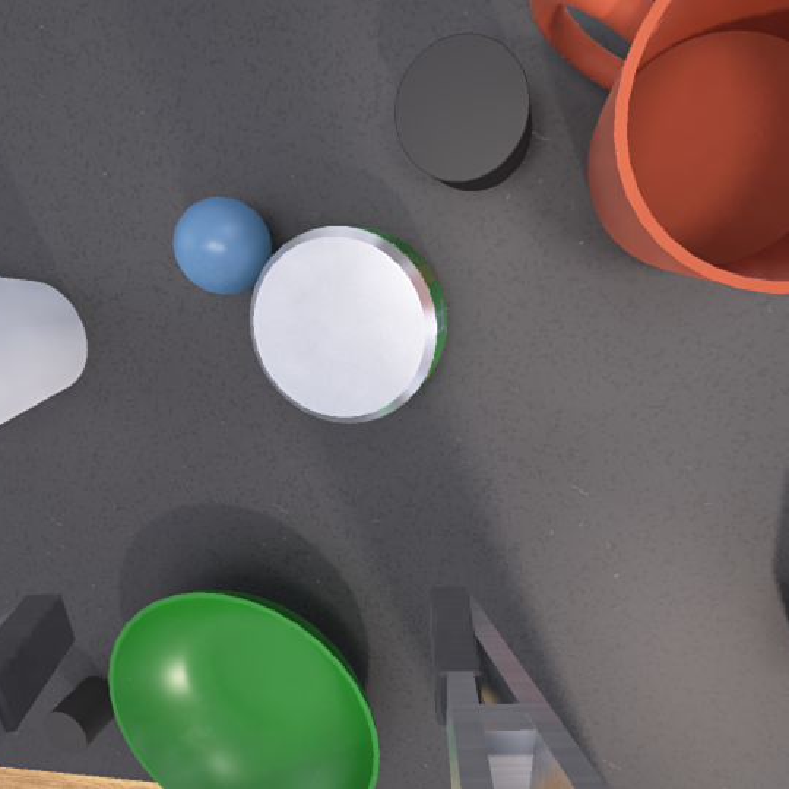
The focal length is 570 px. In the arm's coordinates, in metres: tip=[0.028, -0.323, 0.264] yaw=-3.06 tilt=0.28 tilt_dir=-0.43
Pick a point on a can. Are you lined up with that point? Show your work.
Can: at (348, 322)
Where the gripper would land: (442, 368)
Gap right in the picture ≈ -0.034 m
Gap up in the picture ≈ 0.027 m
Picture right, in the arm's axes = (cos(yaw), sin(yaw)) = (cos(-3.06), sin(-3.06)) = (-0.997, -0.082)
Picture up, in the arm's axes = (-sin(yaw), cos(yaw)) = (0.082, -0.997)
Move = gap right × picture right + gap up × picture up = -0.034 × (-0.997, -0.082) + 0.027 × (0.082, -0.997) = (0.036, -0.024) m
Goal = tip + move = (0.028, -0.323) + (0.036, -0.024) = (0.064, -0.347) m
Length of the move = √(0.036² + (-0.024)²) = 0.043 m
Lined up (within 0.02 m)? 0.043 ≥ 0.02, so no
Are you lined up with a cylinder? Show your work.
Cylinder: at (465, 111)
Where the gripper would land: (442, 368)
Gap right in the picture ≈ 0.015 m
Gap up in the picture ≈ 0.102 m
Picture right, in the arm's axes = (cos(yaw), sin(yaw)) = (cos(-3.06), sin(-3.06)) = (-0.997, -0.082)
Picture up, in the arm's axes = (-sin(yaw), cos(yaw)) = (0.082, -0.997)
Move = gap right × picture right + gap up × picture up = 0.015 × (-0.997, -0.082) + 0.102 × (0.082, -0.997) = (-0.007, -0.103) m
Goal = tip + move = (0.028, -0.323) + (-0.007, -0.103) = (0.021, -0.426) m
Length of the move = √((-0.007)² + (-0.103)²) = 0.103 m
Lined up (within 0.02 m)? 0.103 ≥ 0.02, so no
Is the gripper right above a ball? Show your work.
Ball: at (222, 244)
Where the gripper would land: (442, 368)
Gap right in the picture ≈ -0.086 m
Gap up in the picture ≈ 0.059 m
Picture right, in the arm's axes = (cos(yaw), sin(yaw)) = (cos(-3.06), sin(-3.06)) = (-0.997, -0.082)
Picture up, in the arm's axes = (-sin(yaw), cos(yaw)) = (0.082, -0.997)
Move = gap right × picture right + gap up × picture up = -0.086 × (-0.997, -0.082) + 0.059 × (0.082, -0.997) = (0.091, -0.052) m
Goal = tip + move = (0.028, -0.323) + (0.091, -0.052) = (0.119, -0.375) m
Length of the move = √(0.091² + (-0.052)²) = 0.105 m
Lined up (within 0.02 m)? 0.105 ≥ 0.02, so no
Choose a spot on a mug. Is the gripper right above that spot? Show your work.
Mug: at (754, 136)
Where the gripper would land: (442, 368)
Gap right in the picture ≈ 0.118 m
Gap up in the picture ≈ 0.094 m
Picture right, in the arm's axes = (cos(yaw), sin(yaw)) = (cos(-3.06), sin(-3.06)) = (-0.997, -0.082)
Picture up, in the arm's axes = (-sin(yaw), cos(yaw)) = (0.082, -0.997)
Move = gap right × picture right + gap up × picture up = 0.118 × (-0.997, -0.082) + 0.094 × (0.082, -0.997) = (-0.110, -0.103) m
Goal = tip + move = (0.028, -0.323) + (-0.110, -0.103) = (-0.082, -0.426) m
Length of the move = √((-0.110)² + (-0.103)²) = 0.151 m
Lined up (within 0.02 m)? 0.151 ≥ 0.02, so no
